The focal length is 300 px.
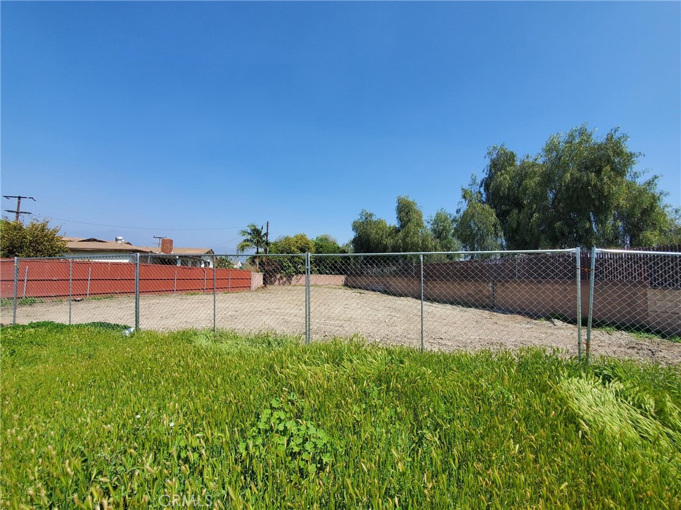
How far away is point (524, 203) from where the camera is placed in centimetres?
1798

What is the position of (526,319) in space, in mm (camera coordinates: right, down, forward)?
(6234, 2152, 10203)

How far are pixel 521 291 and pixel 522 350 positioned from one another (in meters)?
8.99

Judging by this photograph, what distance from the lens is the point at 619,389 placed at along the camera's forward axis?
2836 mm

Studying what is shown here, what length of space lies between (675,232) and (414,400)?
2186 centimetres

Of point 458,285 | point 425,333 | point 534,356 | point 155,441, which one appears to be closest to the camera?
point 155,441

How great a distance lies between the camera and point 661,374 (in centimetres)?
319

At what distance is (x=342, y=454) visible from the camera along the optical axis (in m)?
1.91

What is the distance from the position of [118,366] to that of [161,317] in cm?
743

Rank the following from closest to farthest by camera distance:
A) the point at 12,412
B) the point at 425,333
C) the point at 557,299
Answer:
the point at 12,412 < the point at 425,333 < the point at 557,299

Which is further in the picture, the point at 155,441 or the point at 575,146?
the point at 575,146

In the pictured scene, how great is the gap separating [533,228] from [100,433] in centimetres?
1918

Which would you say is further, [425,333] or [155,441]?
[425,333]

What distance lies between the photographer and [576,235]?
15.6 m

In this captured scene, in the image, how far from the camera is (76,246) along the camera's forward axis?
27.0m

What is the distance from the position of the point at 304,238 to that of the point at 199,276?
724 inches

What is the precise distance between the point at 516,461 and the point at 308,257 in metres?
3.51

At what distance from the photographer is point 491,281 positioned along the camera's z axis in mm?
12492

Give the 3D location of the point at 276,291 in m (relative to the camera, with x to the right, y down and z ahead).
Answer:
(-3.39, 1.92, 16.08)

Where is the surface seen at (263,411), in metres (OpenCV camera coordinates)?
(-0.59, 1.19, 2.31)

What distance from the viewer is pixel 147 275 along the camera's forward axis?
661 inches

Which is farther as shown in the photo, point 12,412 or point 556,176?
point 556,176

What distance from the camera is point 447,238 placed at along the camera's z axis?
74.5ft
